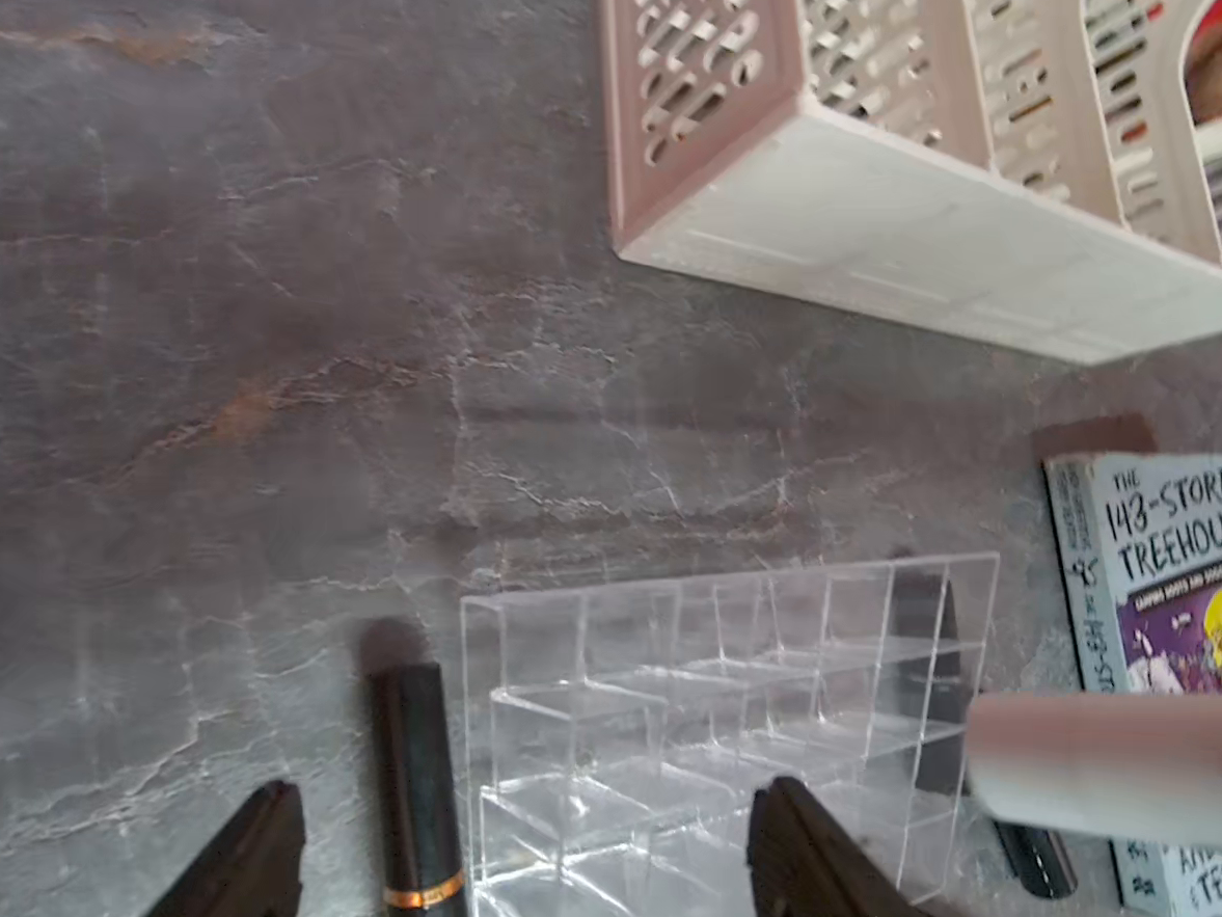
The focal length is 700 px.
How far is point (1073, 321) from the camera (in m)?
0.330
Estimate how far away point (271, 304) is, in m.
0.196
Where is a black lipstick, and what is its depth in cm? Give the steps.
Position in the image: (416, 836)
Edges: (383, 854), (461, 845)
Apparent span = √((461 − 383)² + (854 − 845)²) = 79 px
Real span ≈ 1.9 cm
Depth = focal length × real span ÷ apparent span = 700 × 1.9 ÷ 79 = 16.8 cm
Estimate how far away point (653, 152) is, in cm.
24.4
